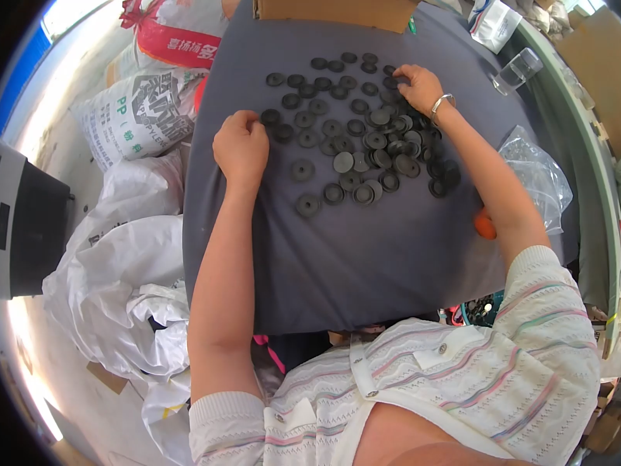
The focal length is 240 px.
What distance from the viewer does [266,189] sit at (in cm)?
34.0

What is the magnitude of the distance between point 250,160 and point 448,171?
1.070 feet

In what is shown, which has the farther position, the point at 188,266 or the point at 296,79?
the point at 296,79

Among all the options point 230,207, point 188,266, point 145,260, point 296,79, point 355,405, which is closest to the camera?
point 355,405

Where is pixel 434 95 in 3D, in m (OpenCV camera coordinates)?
(0.186, -0.216, 0.289)

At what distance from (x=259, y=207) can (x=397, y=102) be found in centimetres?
31.6

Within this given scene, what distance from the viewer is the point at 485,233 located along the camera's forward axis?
33.5 cm

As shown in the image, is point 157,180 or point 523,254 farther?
point 157,180

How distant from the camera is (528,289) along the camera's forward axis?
0.161 metres

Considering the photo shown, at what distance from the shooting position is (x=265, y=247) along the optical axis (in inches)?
12.92

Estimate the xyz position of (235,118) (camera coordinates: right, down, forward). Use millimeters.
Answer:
(-106, -153, 287)

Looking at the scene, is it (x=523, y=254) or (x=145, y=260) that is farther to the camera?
(x=145, y=260)

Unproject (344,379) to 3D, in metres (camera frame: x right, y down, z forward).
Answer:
(0.035, 0.176, 0.244)

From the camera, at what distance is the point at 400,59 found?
0.410 meters

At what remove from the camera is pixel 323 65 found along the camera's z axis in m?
0.381

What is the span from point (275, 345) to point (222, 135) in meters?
0.340

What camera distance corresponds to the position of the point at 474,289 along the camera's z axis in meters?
0.334

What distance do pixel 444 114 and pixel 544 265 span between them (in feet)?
0.856

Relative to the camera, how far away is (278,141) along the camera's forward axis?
13.97 inches

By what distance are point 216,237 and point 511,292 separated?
0.351 meters

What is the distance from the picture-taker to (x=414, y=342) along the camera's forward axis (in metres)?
0.245

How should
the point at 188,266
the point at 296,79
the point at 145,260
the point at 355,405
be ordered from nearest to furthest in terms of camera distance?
the point at 355,405, the point at 188,266, the point at 296,79, the point at 145,260

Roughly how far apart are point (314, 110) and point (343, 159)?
0.112 meters
